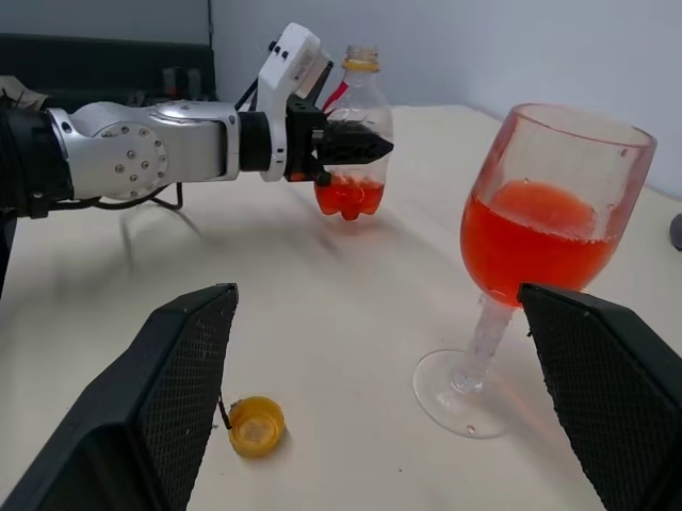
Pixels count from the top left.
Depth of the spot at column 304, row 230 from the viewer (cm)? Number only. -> 40.5
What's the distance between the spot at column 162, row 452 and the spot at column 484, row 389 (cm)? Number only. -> 24.6
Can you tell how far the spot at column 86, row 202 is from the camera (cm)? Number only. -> 30.0
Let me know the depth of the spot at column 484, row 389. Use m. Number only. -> 0.270
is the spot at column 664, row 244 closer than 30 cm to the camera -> nope
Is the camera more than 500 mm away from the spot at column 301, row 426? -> nope
